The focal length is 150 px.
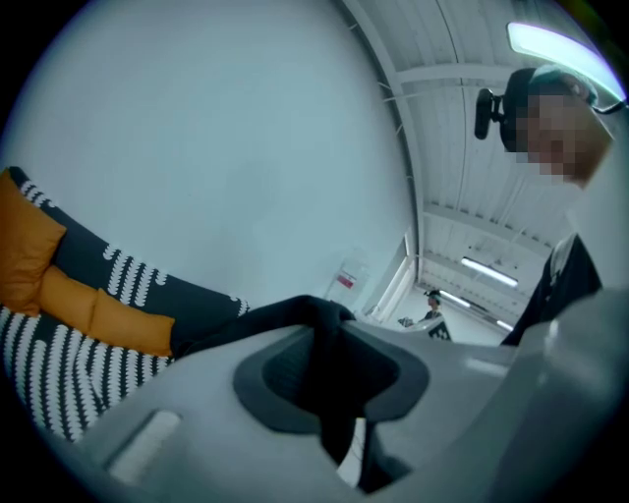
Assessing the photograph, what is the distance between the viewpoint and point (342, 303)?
48.94 inches

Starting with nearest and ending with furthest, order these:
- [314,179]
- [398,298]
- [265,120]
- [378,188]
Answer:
[265,120] → [314,179] → [378,188] → [398,298]

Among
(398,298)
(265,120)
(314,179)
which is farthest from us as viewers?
(398,298)

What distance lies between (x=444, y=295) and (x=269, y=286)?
634.3cm

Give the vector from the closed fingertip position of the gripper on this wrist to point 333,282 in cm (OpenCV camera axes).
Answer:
(12.2, 24.0, 126.3)

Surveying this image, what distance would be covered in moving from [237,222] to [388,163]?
157.6cm

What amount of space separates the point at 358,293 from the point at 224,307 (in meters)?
1.034

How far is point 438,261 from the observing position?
3.257m

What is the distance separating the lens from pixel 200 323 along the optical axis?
1.951 feet

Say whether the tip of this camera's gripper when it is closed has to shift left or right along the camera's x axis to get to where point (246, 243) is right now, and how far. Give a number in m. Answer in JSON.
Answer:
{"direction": "left", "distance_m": 0.402}

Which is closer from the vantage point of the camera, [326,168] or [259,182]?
[259,182]

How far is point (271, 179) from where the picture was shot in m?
0.720

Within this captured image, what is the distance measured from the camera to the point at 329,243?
118.9 cm

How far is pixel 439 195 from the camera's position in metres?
1.780

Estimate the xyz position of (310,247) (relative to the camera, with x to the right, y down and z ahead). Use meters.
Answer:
(-0.070, -0.031, 1.066)

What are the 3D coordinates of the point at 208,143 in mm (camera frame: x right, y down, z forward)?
(-474, -460, 465)

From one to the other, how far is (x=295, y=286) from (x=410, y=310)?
19.353 feet

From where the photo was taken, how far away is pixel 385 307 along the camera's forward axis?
148.34 inches

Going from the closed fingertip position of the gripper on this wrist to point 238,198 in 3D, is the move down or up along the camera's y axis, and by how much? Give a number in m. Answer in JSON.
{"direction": "up", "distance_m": 0.308}

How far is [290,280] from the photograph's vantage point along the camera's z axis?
1046 millimetres

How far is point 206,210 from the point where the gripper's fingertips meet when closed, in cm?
73.0

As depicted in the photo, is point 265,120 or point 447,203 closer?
point 265,120

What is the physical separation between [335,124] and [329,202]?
560mm

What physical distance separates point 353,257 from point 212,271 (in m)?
1.125

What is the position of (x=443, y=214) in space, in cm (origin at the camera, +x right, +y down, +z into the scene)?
(194.1, -57.7, 190.3)

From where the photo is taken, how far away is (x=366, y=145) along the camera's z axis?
1084 millimetres

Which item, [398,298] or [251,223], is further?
[398,298]
